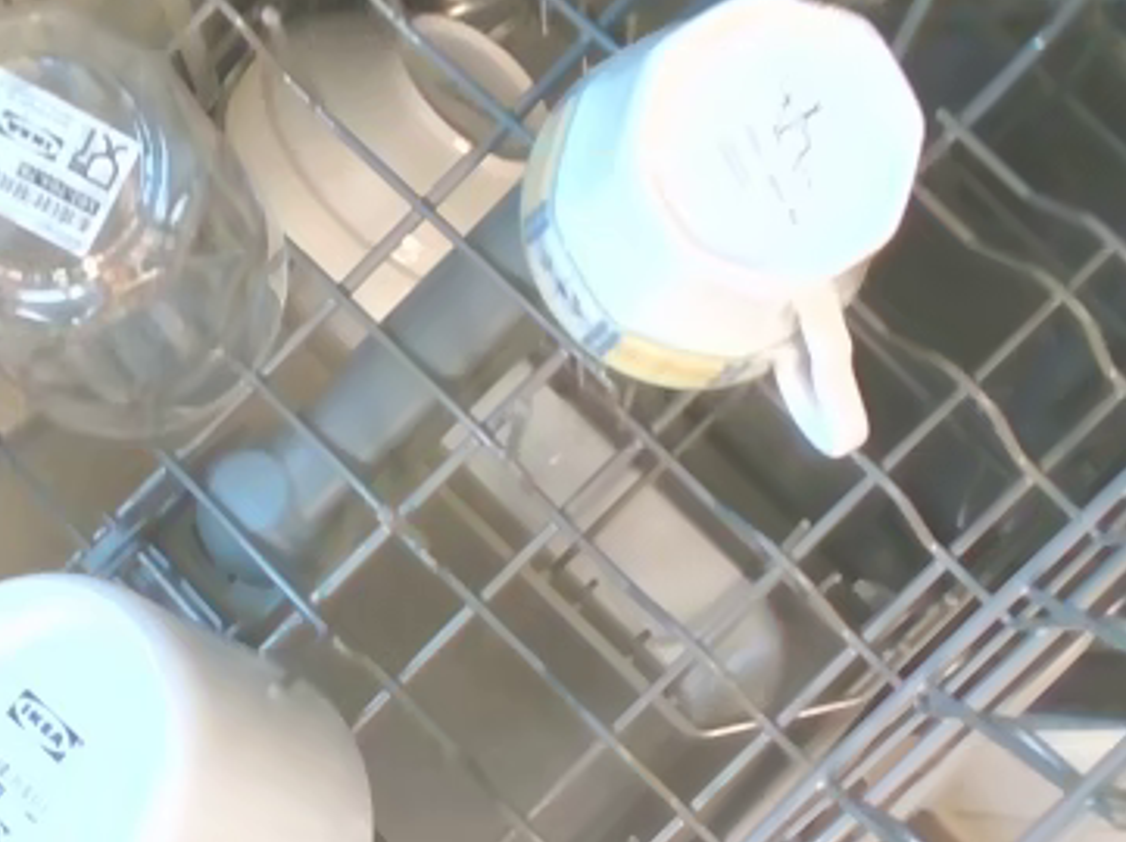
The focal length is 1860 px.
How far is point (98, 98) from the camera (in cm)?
36.6
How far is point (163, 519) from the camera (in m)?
0.510
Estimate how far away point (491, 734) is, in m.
0.706
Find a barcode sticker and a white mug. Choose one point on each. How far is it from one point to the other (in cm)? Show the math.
Barcode sticker: at (35, 160), depth ≈ 36.7 cm
White mug: at (722, 176), depth ≈ 37.5 cm
Gap across the image ≈ 13.6 cm
Depth gap = 37.5 − 36.7 = 0.8 cm
Total distance = √(gap across the image² + depth gap²) = √(13.6² + 0.8²) = 13.6 cm
